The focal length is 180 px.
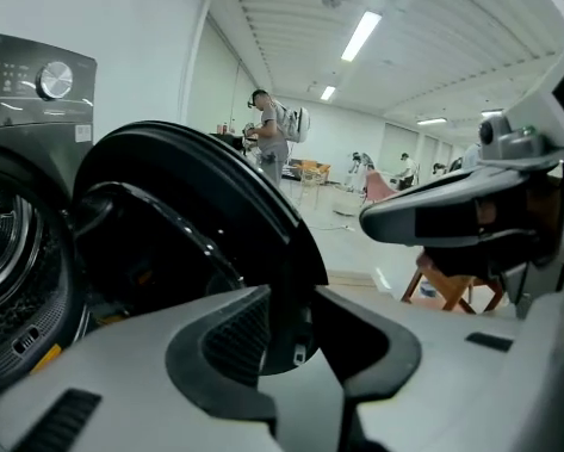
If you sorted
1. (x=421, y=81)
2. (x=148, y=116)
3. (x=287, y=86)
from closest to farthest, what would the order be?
(x=148, y=116)
(x=421, y=81)
(x=287, y=86)

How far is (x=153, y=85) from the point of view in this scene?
3.248 ft

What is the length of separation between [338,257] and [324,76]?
14.100 feet

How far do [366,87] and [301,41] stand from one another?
7.399 feet

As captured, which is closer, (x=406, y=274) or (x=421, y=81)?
(x=406, y=274)

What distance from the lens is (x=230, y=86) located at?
2.553 metres

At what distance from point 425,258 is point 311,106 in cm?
625.6

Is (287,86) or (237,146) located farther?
(287,86)

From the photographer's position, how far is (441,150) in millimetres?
4673

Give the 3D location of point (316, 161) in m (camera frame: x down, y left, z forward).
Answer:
(-2.132, -1.152, 5.643)

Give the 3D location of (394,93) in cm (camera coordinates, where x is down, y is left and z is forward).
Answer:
(-324.9, -283.7, 328.1)

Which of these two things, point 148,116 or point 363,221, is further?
point 148,116

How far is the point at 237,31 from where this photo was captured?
1800mm

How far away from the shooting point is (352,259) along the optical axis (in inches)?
74.29

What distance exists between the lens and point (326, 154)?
5.494 m

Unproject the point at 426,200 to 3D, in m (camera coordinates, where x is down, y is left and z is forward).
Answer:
(-0.012, -0.081, 0.084)

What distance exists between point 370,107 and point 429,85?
8.242 feet

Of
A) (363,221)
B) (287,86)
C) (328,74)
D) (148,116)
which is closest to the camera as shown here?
(363,221)

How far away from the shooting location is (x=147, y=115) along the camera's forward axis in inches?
41.98

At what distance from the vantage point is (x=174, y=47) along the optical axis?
980 mm

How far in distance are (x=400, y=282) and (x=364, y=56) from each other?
3647 millimetres

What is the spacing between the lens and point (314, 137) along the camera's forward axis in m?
5.325

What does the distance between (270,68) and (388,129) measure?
4.237m
